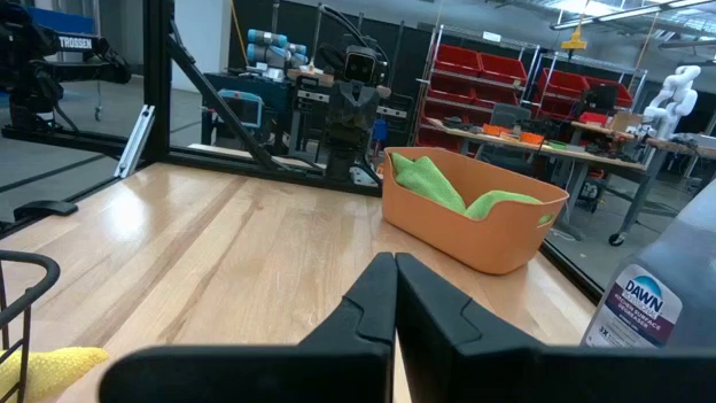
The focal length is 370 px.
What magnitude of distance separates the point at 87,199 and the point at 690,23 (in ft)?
18.439

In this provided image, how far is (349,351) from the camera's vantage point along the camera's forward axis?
36 millimetres

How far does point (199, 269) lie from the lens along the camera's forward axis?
16.29 inches

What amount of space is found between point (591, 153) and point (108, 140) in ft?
11.233

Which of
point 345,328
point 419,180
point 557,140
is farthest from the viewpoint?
point 557,140

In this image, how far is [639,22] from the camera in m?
4.229

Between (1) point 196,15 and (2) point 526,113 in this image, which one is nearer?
(2) point 526,113

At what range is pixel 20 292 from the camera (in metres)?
0.330

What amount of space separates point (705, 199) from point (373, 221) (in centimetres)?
42.2

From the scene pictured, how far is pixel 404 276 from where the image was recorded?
0.089 metres

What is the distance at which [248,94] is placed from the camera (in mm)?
2493

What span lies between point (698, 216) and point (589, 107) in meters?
4.121

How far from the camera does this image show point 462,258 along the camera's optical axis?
529 mm

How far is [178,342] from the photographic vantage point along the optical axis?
30.8 centimetres

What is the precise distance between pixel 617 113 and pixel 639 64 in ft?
4.355

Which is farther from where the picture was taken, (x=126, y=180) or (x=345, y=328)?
(x=126, y=180)

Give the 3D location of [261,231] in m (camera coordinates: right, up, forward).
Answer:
(-0.136, -0.042, 0.525)

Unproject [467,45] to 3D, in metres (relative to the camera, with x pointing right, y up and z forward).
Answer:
(1.181, 1.682, 4.020)

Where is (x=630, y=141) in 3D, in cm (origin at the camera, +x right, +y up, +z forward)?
(230.8, 50.5, 312.5)

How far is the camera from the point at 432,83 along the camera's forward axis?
3.904m

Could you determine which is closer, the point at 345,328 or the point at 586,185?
the point at 345,328

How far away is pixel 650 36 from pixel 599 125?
5.298 feet

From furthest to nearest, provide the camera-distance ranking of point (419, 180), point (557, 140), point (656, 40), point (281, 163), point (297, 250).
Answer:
point (656, 40) > point (557, 140) > point (281, 163) > point (419, 180) > point (297, 250)
